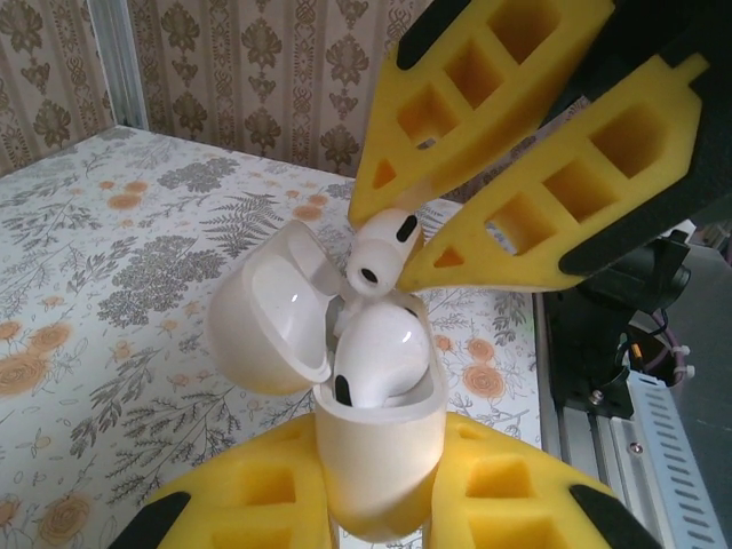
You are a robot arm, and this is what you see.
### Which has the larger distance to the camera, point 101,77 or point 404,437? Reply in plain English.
Point 101,77 is the more distant one.

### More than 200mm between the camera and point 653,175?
no

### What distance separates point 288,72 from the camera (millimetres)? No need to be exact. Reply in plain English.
It's roughly 710mm from the lens.

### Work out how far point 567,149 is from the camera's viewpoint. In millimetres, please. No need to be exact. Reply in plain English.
About 79mm from the camera.

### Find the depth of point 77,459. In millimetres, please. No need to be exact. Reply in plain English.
Depth: 313mm.

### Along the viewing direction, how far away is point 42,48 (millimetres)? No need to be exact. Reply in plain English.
Estimated at 641mm.

